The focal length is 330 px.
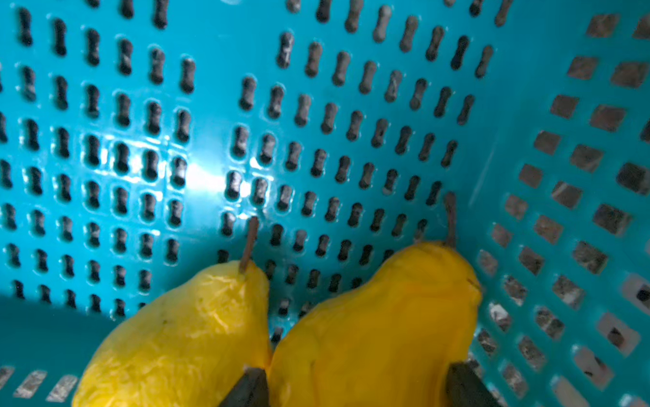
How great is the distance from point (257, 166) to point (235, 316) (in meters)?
0.047

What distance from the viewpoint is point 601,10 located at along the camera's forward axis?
0.262ft

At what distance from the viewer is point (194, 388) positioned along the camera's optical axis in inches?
3.80

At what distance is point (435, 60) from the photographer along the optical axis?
100mm

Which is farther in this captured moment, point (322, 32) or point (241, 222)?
point (241, 222)

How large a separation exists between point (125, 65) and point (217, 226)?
2.20 inches

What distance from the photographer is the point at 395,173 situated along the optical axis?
0.384ft

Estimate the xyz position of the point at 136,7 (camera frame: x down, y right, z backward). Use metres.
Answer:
(-0.053, -0.053, -0.098)

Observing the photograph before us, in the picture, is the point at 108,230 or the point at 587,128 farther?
the point at 108,230

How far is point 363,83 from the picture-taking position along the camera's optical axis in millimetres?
106

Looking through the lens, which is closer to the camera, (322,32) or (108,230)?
(322,32)

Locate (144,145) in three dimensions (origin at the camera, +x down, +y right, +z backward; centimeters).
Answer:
(-1.8, -5.9, -11.4)

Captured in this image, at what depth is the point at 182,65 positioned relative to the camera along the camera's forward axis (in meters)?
0.105

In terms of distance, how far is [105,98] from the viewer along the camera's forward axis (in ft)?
0.356

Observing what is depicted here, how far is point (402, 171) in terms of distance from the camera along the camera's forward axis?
0.114 m

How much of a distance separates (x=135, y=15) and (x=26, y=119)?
0.049 metres
